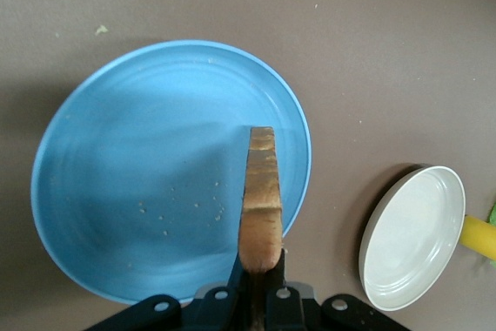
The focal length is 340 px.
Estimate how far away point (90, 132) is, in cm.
21.5
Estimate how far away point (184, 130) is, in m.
0.25
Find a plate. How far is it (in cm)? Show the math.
Position in the image: (137, 178)
Opposite edges: (54, 259), (283, 80)
Span in pixels = sqrt((283 - 54)^2 + (259 - 80)^2) = 291 px
True span: about 19.8 cm
Distance = focal length * true span / span in pixels = 340 * 19.8 / 291 = 23.1 cm
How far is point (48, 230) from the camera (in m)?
0.21
